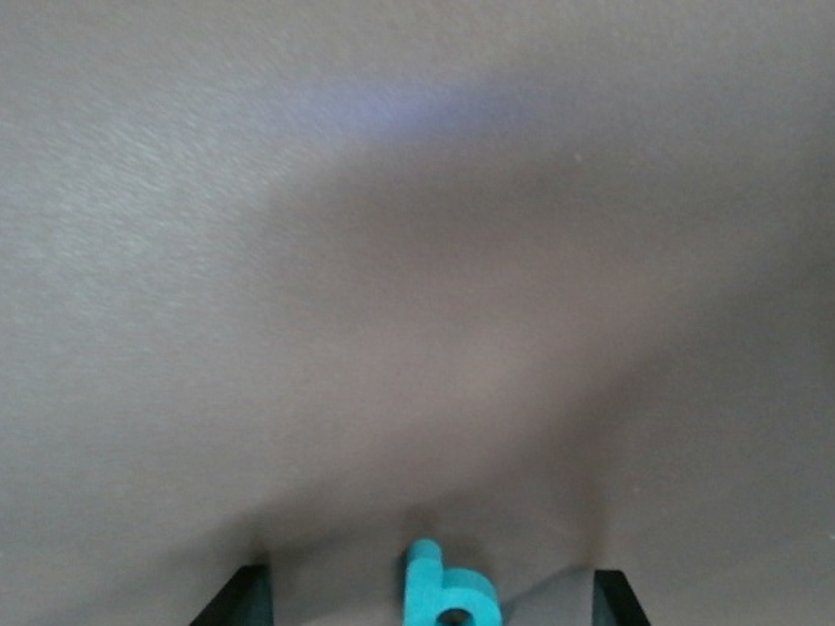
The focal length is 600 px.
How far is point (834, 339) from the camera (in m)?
0.140
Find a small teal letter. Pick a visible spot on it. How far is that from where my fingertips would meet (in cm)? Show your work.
Where the fingertips would meet: at (437, 586), depth ≈ 16.4 cm
Small teal letter: at (439, 591), depth ≈ 14.3 cm
Forward = object depth − fingertip depth = 14.3 − 16.4 = -2.1 cm
Right of the fingertips ≈ 0.2 cm
Down from the fingertips ≈ -0.7 cm
Distance = √(forward² + right² + down²) = √((-2.1)² + 0.2² + (-0.7)²) = 2.2 cm
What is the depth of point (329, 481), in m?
0.142
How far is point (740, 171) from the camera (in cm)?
12.8
